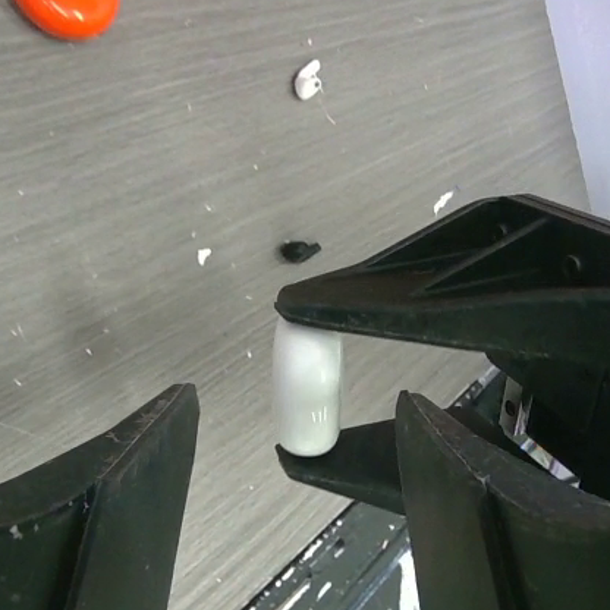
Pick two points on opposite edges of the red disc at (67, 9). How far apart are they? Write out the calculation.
Physical size ≈ 4.3 cm
Edges: (21, 9), (118, 9)
Apparent size = 118 − 21 = 97 px
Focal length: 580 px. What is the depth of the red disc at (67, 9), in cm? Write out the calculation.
Distance = focal length × physical size ÷ apparent size = 580 × 4.3 ÷ 97 = 25.7 cm
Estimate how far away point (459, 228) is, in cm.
17.6
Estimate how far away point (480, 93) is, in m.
0.514
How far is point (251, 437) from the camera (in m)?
0.337
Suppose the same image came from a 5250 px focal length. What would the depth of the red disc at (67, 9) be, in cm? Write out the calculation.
Distance = focal length × physical size ÷ apparent size = 5250 × 4.3 ÷ 97 = 232.7 cm
